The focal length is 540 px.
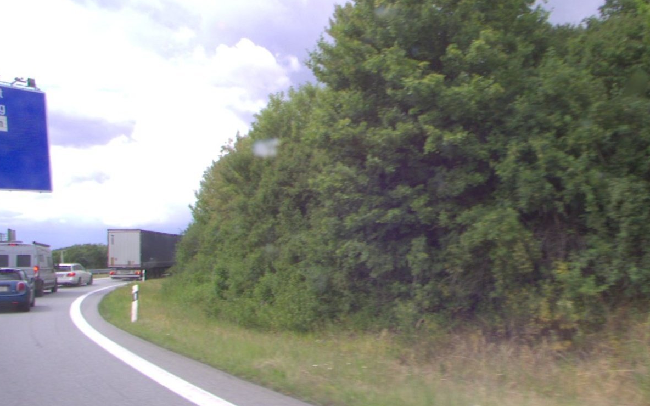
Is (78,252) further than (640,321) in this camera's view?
Yes

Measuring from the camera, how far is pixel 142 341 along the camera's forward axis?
10.8 meters

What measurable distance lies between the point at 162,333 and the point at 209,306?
717 cm

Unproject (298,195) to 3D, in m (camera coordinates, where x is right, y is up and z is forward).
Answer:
(-0.68, 0.19, 14.79)

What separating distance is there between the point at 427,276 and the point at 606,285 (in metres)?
3.24

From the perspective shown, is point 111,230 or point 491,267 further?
point 111,230

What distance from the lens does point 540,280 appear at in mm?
9162

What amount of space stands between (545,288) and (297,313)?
6.19 m

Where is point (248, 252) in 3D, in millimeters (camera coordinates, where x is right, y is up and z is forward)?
(-2464, -1577, 18083)

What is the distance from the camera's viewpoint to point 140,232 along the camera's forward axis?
45.3 metres

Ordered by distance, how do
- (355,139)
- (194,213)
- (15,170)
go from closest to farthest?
(355,139) < (15,170) < (194,213)

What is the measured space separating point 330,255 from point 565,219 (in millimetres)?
5397

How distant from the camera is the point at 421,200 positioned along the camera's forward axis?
10.4 meters

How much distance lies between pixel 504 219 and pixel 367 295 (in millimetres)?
4126

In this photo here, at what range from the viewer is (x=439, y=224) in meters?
11.5

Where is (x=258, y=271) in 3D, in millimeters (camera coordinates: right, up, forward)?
(-2003, -2039, 16906)

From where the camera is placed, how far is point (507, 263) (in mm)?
8923

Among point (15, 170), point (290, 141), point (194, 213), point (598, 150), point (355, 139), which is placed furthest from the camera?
point (194, 213)

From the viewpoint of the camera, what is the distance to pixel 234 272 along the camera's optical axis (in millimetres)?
18383

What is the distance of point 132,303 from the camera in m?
17.8

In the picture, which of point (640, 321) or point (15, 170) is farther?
point (15, 170)

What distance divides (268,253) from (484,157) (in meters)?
8.97

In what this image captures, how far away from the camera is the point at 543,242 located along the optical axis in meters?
9.10
